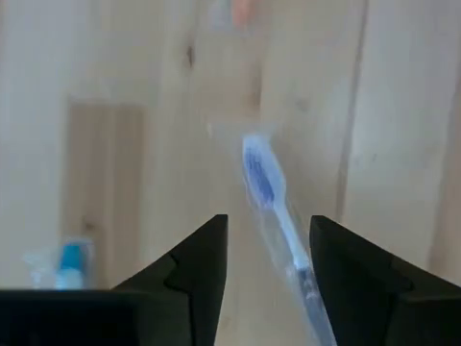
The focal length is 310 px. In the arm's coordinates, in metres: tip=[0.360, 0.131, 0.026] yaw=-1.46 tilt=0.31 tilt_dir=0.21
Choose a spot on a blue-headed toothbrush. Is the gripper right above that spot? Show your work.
Blue-headed toothbrush: at (271, 196)
Where the gripper would land: (265, 209)
Error right in the image ~ 0.003 m
Error up in the image ~ 0.006 m
Image right, in the arm's axes = (cos(yaw), sin(yaw)) = (cos(-1.46), sin(-1.46)) = (0.111, -0.994)
Image up, in the arm's axes = (-sin(yaw), cos(yaw)) = (0.994, 0.111)
Move = error right * image right + error up * image up = 0.003 * (0.111, -0.994) + 0.006 * (0.994, 0.111) = (0.006, -0.002) m
Target = tip + move = (0.360, 0.131) + (0.006, -0.002) = (0.366, 0.129) m
Length of the move = sqrt(0.006**2 + (-0.002)**2) = 0.006 m
Lined up (within 0.02 m)? 0.006 < 0.02, so yes
